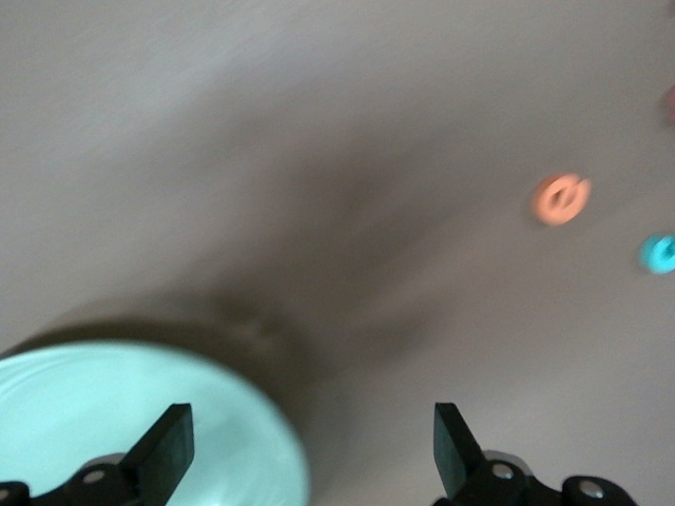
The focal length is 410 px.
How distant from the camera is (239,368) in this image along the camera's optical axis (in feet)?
0.73

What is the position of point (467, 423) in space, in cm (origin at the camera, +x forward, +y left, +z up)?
(26.7, -8.3, -10.9)

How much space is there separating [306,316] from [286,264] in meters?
0.03

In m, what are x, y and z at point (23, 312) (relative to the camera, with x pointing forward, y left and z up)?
(0.192, 0.151, -0.026)

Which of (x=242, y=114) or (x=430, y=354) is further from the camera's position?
(x=430, y=354)

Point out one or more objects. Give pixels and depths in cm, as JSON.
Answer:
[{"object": "green plate", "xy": [64, 412], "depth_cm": 20.6}]

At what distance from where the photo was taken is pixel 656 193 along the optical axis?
0.759 feet

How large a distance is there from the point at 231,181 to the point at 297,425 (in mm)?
148

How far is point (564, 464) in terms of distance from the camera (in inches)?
11.73

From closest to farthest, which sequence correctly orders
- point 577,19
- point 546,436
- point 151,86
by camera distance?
point 151,86 < point 577,19 < point 546,436

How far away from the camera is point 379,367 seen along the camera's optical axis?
23.9 centimetres

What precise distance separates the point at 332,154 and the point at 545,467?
0.27 metres

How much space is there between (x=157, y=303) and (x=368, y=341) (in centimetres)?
11.3

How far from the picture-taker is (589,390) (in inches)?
10.87

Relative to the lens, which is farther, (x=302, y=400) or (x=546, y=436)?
(x=546, y=436)

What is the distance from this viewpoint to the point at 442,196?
0.688ft

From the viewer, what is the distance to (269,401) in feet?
0.77

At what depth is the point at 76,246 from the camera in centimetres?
18.7
